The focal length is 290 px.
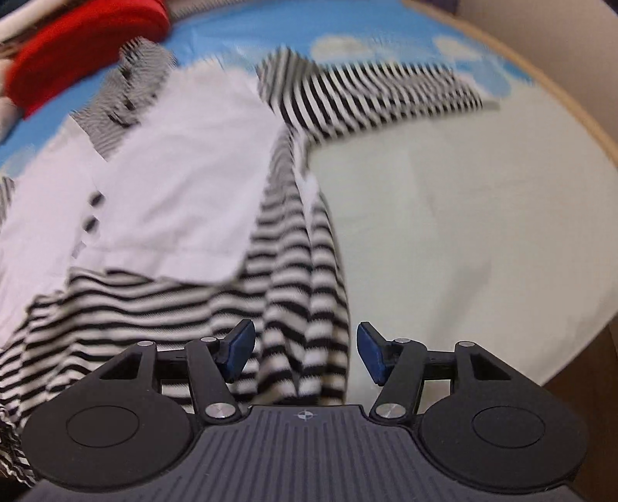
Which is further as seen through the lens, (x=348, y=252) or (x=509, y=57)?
(x=509, y=57)

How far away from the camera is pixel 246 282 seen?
203 millimetres

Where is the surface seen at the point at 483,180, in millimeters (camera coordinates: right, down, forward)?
(189, -85, 262)

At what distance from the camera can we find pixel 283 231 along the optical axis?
208 mm

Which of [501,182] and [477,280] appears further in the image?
[501,182]

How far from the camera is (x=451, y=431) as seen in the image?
0.046 metres

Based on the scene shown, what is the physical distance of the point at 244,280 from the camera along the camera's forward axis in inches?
8.04

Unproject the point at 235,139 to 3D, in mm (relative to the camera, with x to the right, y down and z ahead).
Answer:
(-81, -133, 298)

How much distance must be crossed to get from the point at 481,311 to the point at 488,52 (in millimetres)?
698

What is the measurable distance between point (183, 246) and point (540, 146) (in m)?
0.476

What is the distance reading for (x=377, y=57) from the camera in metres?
0.427

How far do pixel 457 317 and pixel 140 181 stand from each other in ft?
1.102

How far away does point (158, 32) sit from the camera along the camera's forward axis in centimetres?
56.1

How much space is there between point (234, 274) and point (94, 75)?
883 mm

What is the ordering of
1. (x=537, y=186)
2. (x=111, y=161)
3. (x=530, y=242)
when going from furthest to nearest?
(x=111, y=161) → (x=537, y=186) → (x=530, y=242)

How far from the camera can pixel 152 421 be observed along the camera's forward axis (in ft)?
0.157

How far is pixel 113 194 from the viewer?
27.1 cm

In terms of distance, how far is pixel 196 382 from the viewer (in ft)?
0.221

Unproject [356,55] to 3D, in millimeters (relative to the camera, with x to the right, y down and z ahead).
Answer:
(90, -375, 431)

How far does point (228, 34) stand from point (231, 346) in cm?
76.9

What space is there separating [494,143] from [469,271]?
0.211 meters

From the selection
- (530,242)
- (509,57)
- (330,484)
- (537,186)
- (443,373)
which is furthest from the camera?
(509,57)

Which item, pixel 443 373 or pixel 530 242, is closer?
pixel 443 373
